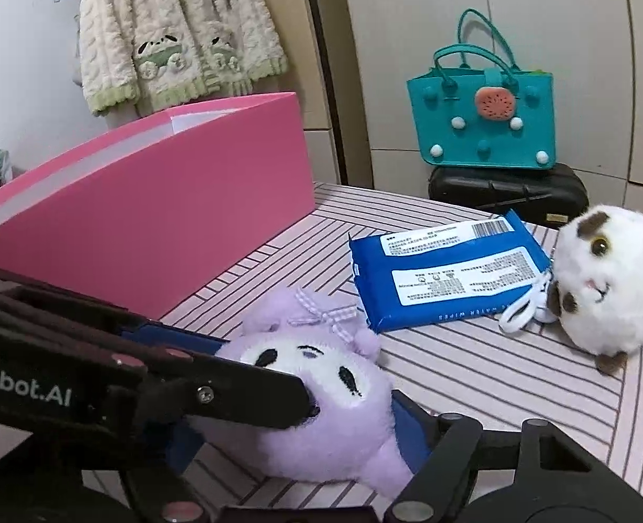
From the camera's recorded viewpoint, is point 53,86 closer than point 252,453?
No

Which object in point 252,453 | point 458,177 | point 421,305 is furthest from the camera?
point 458,177

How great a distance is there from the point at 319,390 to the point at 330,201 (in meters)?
0.254

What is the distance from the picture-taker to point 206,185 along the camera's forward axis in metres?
0.248

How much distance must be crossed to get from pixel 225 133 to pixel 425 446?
225 mm

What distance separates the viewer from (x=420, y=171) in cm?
98.1

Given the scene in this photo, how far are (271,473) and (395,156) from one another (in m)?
0.959

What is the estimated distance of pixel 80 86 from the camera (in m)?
1.158

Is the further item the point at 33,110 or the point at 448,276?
the point at 33,110

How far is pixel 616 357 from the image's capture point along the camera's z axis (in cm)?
14.9

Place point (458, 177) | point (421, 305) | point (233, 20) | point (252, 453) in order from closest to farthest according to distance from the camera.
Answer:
point (252, 453) < point (421, 305) < point (458, 177) < point (233, 20)

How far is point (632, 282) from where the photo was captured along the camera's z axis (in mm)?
130

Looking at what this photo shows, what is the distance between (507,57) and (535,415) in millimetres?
858

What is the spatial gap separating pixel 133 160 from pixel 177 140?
0.106 ft

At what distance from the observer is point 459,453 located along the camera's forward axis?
7.9cm

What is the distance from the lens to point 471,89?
2.183 ft

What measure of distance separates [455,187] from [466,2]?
0.451m

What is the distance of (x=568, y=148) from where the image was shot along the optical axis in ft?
2.518

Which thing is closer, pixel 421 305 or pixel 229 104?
pixel 421 305

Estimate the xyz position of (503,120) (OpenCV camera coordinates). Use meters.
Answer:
(0.351, -0.280, 0.668)

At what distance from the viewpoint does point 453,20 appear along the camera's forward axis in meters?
0.740

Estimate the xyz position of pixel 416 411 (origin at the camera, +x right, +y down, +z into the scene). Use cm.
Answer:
(3.3, 4.9, 12.1)

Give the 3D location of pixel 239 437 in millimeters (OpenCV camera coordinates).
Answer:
(-28, 60, 122)
